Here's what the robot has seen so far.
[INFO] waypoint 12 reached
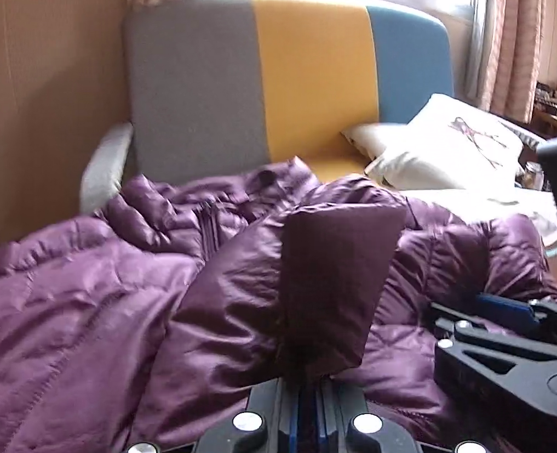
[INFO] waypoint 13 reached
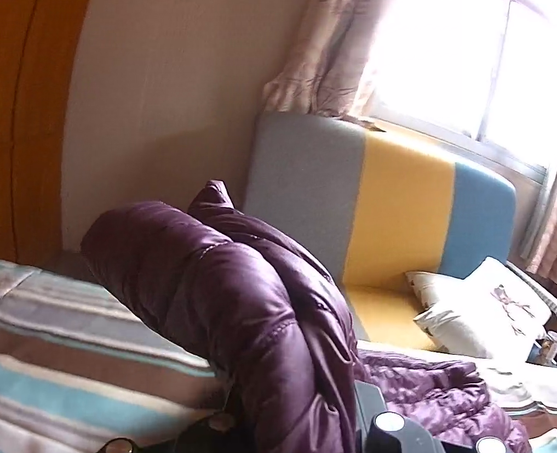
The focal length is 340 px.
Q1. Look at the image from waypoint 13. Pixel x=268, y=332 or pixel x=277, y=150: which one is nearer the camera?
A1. pixel x=268, y=332

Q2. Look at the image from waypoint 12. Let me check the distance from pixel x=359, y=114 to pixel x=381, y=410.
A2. 1.066 metres

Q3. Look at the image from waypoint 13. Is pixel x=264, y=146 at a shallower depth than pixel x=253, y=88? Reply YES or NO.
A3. YES

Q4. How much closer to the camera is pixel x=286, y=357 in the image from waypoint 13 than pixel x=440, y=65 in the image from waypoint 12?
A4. 1.056 metres

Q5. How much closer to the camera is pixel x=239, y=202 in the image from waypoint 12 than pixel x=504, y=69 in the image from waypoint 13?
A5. 1.118 metres

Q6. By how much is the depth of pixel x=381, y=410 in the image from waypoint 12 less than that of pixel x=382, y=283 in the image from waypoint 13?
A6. 1.076 metres

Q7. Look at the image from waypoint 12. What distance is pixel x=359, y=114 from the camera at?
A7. 1.056 metres

